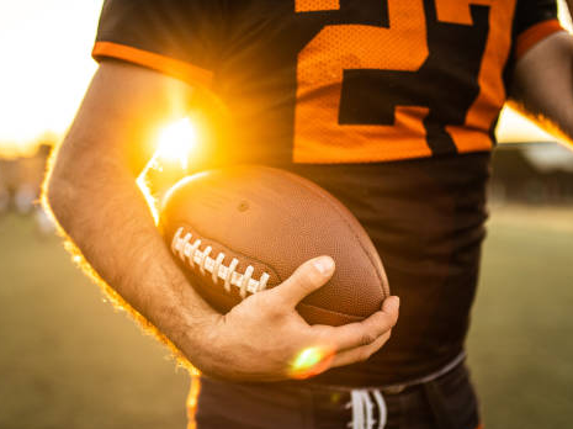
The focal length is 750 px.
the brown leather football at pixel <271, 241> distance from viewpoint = 785 millimeters
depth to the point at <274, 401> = 842 millimeters
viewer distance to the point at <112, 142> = 733 millimeters
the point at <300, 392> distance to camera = 835 millimeters
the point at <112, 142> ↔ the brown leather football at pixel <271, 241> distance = 190 millimeters
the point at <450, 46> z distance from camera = 827 millimeters
